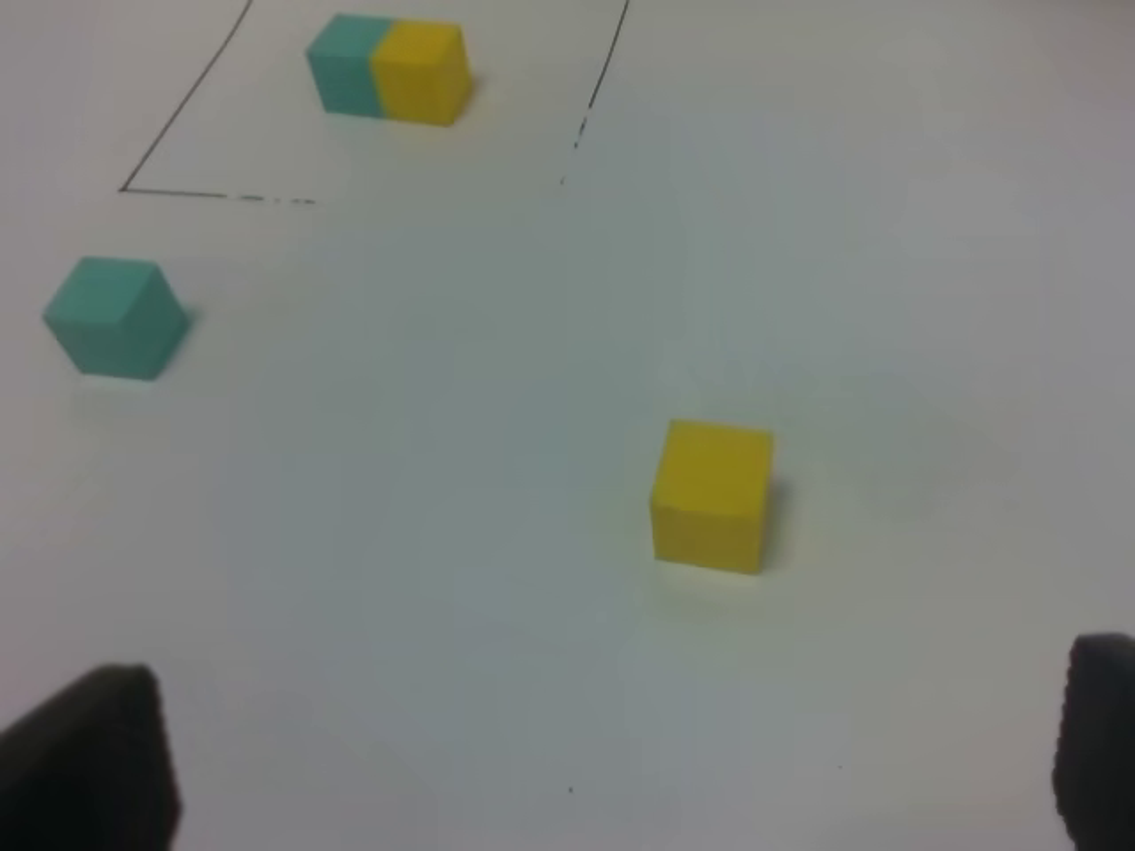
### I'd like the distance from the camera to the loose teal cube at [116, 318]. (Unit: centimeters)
Somewhere near 47.2 cm.

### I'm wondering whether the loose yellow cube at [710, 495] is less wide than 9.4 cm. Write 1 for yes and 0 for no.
1

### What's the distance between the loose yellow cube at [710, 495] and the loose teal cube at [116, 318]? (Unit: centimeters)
Looks like 27.1 cm.

